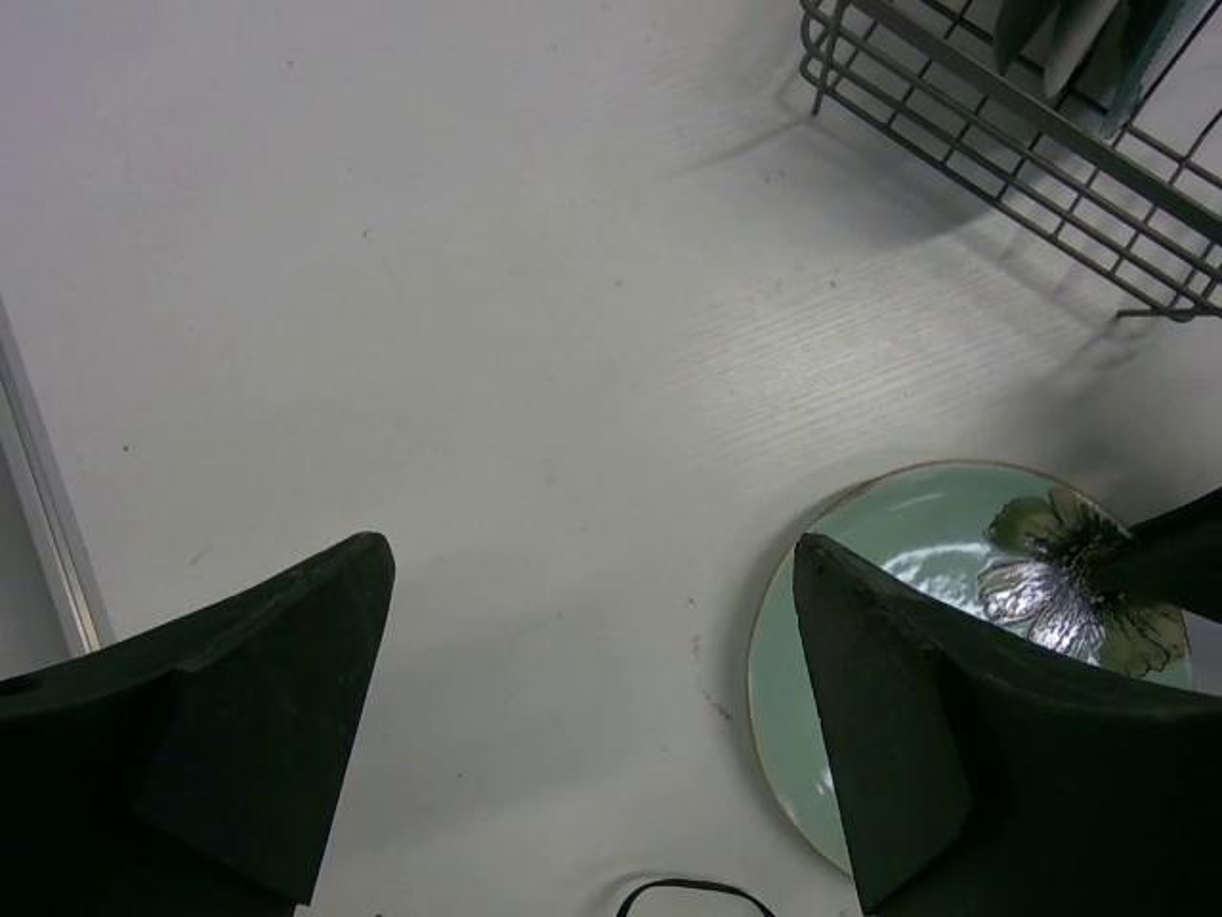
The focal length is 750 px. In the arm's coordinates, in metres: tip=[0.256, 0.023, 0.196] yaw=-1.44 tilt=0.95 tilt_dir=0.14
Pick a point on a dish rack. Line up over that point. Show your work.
Dish rack: at (1152, 186)
Going straight down, the gripper lands at: (611, 532)
Offset right in the image ≈ 0.184 m
Offset up in the image ≈ 0.117 m
Image right, in the arm's axes = (cos(yaw), sin(yaw)) = (cos(-1.44), sin(-1.44)) = (0.130, -0.991)
Image up, in the arm's axes = (-sin(yaw), cos(yaw)) = (0.991, 0.130)
Move = offset right × image right + offset up × image up = 0.184 × (0.130, -0.991) + 0.117 × (0.991, 0.130) = (0.140, -0.167) m
New position = tip + move = (0.256, 0.023) + (0.140, -0.167) = (0.396, -0.144) m
Length of the move = √(0.140² + (-0.167)²) = 0.218 m
Lined up before moving (within 0.02 m)? 0.218 ≥ 0.02, so no
